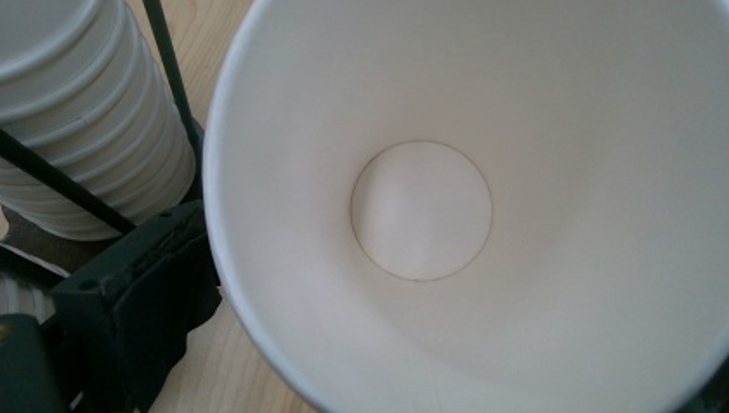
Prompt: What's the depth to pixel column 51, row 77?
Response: It's about 0.112 m away.

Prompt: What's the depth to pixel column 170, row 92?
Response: It's about 0.190 m away.

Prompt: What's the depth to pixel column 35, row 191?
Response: It's about 0.145 m away.

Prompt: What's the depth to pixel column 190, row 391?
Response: It's about 0.183 m away.

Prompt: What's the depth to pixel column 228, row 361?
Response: It's about 0.191 m away.

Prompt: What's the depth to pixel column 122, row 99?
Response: It's about 0.140 m away.

